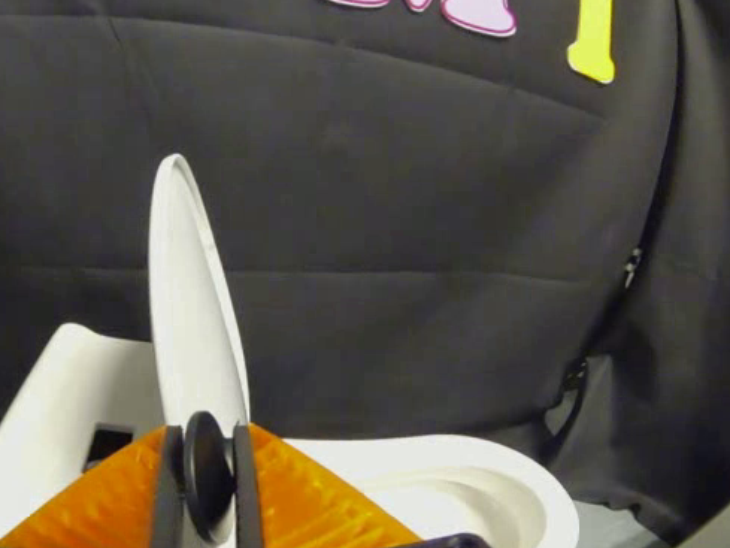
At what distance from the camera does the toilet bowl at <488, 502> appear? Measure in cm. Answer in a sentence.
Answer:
The camera sees the toilet bowl at <488, 502> at a depth of 61.8 centimetres.
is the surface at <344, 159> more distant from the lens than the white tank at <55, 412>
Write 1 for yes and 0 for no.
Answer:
1
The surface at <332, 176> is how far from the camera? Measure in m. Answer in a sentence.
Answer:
Relative to the camera, the surface at <332, 176> sits at a depth of 0.726 metres.
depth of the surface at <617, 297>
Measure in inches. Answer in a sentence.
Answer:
The distance between the lens and the surface at <617, 297> is 46.4 inches.
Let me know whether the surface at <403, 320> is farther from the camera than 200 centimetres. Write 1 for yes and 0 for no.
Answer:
0
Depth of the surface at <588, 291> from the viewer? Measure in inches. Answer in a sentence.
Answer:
From the lens, the surface at <588, 291> is about 43.6 inches away.
